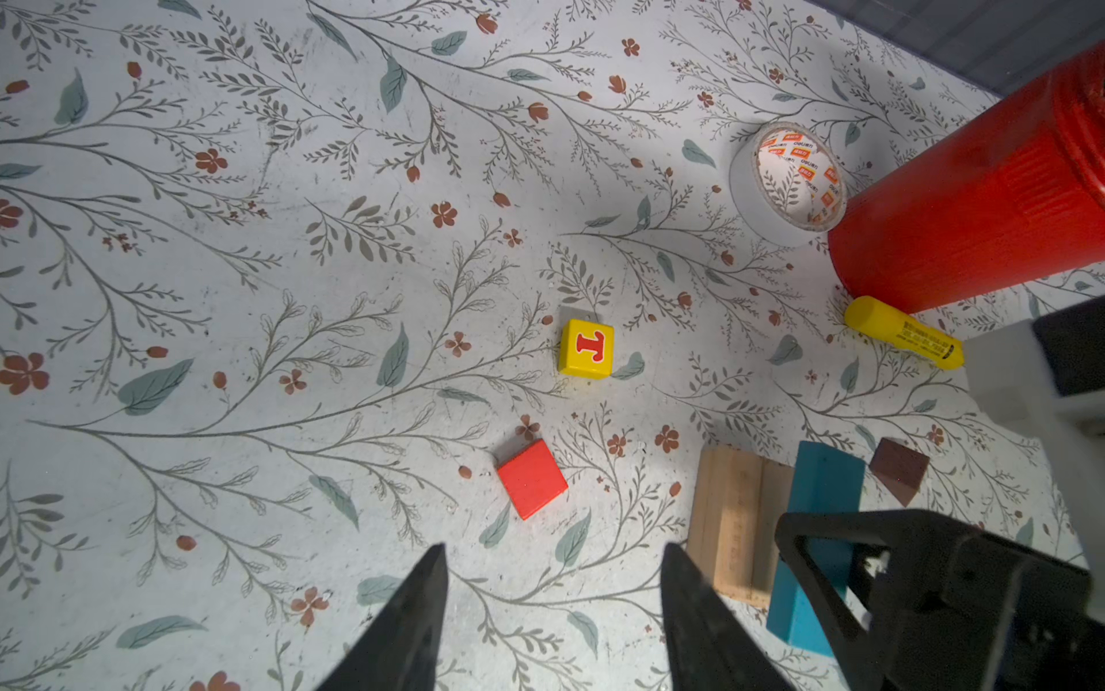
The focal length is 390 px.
Prompt: In a frame centered on the tape roll with image x pointing right, is the x coordinate of the red cube at pixel [531, 476] negative or positive?
Response: negative

Prompt: Does the tape roll fall short of being as close to the camera as the red cube at pixel [531, 476]?
Response: yes

Prompt: To make the tape roll as far from the camera as the red cube at pixel [531, 476], which way would the tape roll need to move, toward the camera or away from the camera?
Response: toward the camera

Prompt: If the aim is to nudge the yellow tube so it ends up nearer the red cube at pixel [531, 476], should the gripper contact the yellow tube on its left or right side from the camera's perspective?
Response: right

Prompt: Pulling the tape roll toward the side edge of the photo it's closest to: left or right?
Response: right

Prompt: Should the camera swing left or right to bring the yellow tube toward the centre of the view?
Response: right

